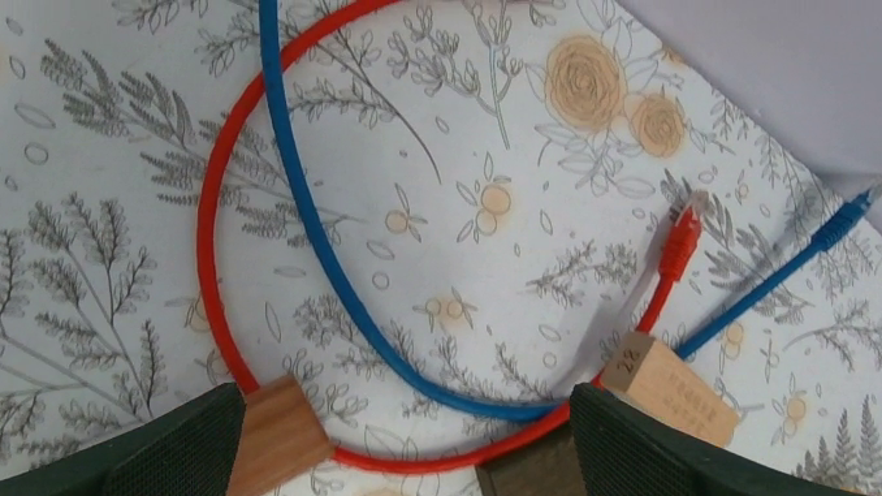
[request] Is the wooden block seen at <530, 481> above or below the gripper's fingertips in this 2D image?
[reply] below
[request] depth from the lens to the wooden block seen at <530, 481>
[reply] 0.215 metres
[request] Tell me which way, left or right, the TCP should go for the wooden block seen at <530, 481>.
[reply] right
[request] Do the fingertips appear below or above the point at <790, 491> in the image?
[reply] above
